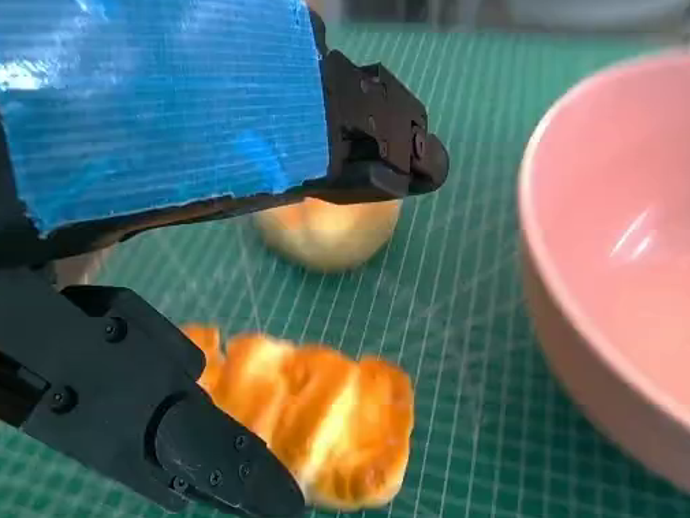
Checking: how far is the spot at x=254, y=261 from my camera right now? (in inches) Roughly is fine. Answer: 11 inches
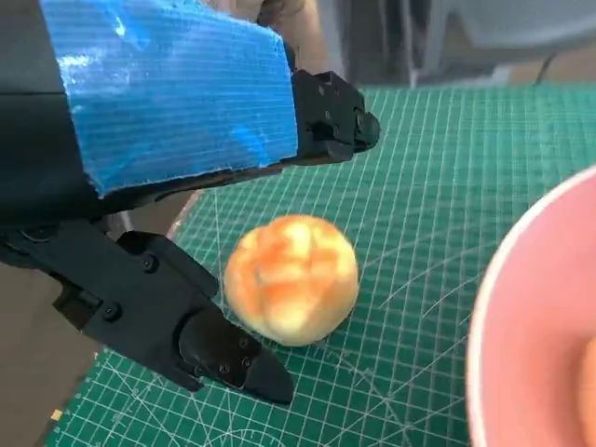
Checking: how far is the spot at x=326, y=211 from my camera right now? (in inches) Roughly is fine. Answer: 11 inches
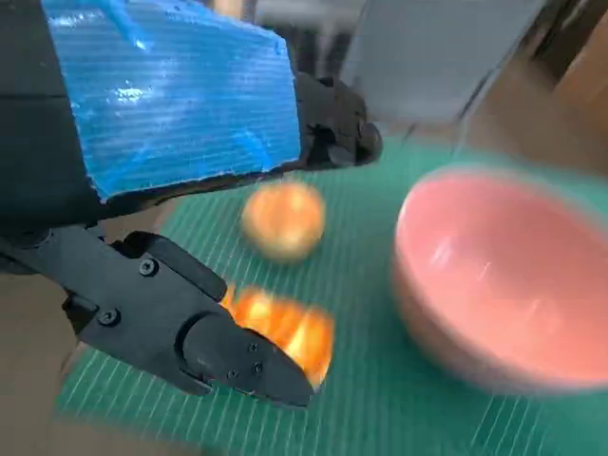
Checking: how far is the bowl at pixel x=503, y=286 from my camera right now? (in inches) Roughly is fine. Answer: 14 inches
